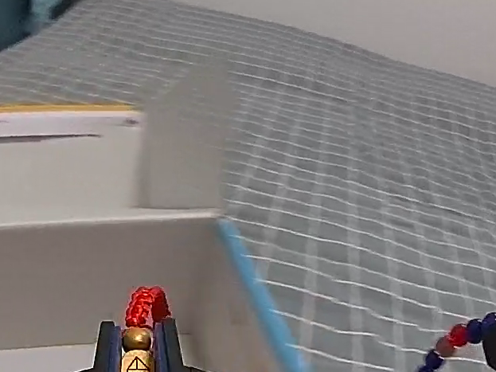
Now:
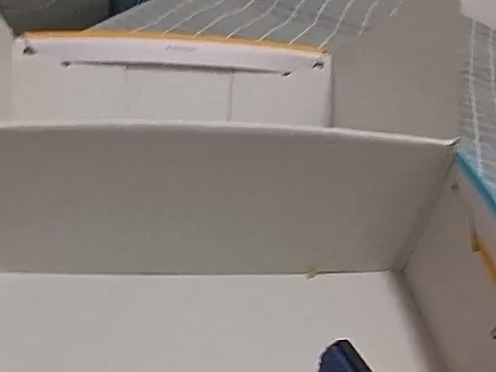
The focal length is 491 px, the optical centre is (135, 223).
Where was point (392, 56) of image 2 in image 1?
[181, 118]
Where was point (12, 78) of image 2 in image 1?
out of view
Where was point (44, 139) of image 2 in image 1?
out of view
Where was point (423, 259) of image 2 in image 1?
[205, 323]
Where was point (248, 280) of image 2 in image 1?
[31, 353]
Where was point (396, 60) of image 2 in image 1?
[183, 123]
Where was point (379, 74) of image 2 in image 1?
[173, 135]
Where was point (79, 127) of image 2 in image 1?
out of view
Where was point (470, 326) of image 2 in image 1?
out of view
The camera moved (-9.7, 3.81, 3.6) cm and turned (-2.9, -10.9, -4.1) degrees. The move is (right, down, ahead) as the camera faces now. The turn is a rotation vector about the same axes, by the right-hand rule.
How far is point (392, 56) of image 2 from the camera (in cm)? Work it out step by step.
Same point in image 1: (181, 118)
Lens distortion: too large to triangulate
Depth: about 36.9 cm
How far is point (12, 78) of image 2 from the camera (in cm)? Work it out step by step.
Same point in image 1: out of view, so can't triangulate
Depth: about 48.3 cm
